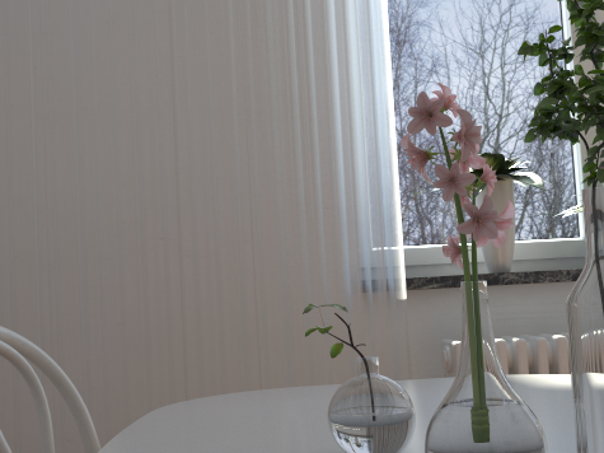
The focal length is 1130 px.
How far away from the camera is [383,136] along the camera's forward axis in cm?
284

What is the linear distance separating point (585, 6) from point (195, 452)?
62 centimetres

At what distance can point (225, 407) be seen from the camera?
5.28 feet

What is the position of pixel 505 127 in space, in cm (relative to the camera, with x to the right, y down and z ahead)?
(58, -28, 322)

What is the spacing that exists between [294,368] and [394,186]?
0.51m

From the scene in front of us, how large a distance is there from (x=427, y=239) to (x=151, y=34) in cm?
97

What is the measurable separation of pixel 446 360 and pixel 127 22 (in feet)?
3.72

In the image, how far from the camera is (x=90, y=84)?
2755 mm

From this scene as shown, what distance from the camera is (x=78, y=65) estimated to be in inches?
108

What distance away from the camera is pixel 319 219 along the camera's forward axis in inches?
111

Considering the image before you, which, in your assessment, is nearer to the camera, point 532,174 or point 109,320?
point 109,320

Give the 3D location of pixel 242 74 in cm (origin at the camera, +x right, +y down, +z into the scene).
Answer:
(-15, -38, 278)

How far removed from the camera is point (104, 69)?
2753mm

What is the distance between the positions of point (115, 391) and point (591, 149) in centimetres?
204

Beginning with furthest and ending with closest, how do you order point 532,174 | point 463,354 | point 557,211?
point 557,211 > point 532,174 > point 463,354

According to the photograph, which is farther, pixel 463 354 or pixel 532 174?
pixel 532 174

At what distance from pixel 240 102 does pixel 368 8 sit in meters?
0.41

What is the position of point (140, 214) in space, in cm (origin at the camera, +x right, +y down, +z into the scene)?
(-40, -3, 276)

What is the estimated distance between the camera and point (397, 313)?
281cm

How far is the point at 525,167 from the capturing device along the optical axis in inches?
127

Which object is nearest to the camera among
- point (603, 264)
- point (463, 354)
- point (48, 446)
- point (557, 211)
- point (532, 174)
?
point (603, 264)

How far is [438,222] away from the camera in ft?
10.4
